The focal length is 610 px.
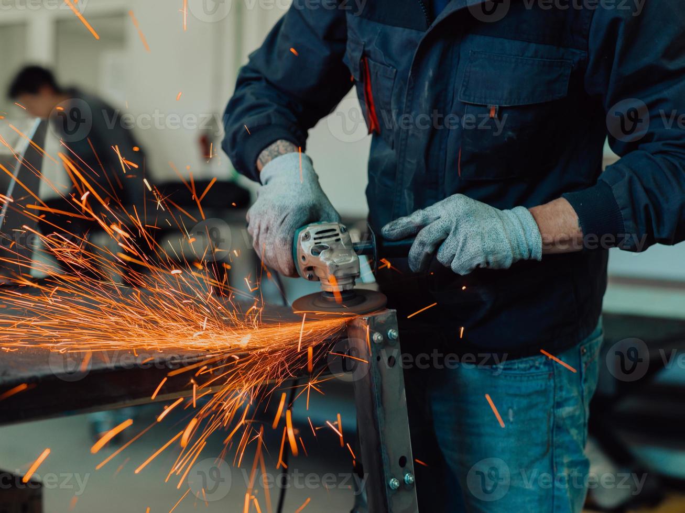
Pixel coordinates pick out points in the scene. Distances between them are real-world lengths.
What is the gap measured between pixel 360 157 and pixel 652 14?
280cm

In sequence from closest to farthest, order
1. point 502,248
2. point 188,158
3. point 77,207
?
point 502,248, point 77,207, point 188,158

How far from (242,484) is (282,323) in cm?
194

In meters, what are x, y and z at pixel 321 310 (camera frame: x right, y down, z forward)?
(-0.04, 0.10, 1.08)

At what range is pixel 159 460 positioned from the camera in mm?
3096

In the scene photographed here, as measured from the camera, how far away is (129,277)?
1.60 m

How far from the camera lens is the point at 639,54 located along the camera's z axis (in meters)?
1.11

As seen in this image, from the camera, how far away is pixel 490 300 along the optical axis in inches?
49.2

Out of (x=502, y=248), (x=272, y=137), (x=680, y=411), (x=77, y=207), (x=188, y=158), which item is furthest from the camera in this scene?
(x=188, y=158)

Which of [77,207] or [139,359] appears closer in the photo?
[139,359]

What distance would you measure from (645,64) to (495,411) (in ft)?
2.37

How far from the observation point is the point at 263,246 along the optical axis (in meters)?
1.29

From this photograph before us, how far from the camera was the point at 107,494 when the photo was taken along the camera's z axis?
2.69 m

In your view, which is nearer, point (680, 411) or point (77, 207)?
point (680, 411)

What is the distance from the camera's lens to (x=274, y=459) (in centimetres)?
304

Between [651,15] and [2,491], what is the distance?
163cm

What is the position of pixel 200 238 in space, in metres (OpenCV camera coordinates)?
(-1.06, -0.13, 4.57)

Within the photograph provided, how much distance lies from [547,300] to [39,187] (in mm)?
1330

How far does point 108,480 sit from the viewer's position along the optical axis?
2830 mm

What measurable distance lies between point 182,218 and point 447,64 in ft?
9.35

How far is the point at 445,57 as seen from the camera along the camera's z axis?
122 cm

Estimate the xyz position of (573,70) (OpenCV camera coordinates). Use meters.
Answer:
(0.44, -0.36, 1.17)

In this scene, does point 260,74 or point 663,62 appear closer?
point 663,62
